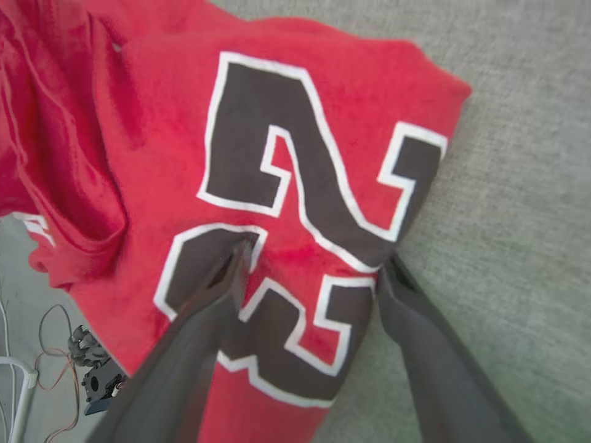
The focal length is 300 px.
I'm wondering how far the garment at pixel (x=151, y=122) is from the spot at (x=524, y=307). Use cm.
Close to 13.3 cm.
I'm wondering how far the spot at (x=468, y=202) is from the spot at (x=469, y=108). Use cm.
Close to 2.6 cm.
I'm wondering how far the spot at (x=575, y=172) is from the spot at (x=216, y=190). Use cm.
Close to 9.9 cm.
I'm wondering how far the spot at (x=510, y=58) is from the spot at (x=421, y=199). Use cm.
Close to 4.5 cm.
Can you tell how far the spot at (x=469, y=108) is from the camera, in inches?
The camera is 3.3 in from the spot at (x=469, y=108).
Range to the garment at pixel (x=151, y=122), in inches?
Maybe 4.4 in.
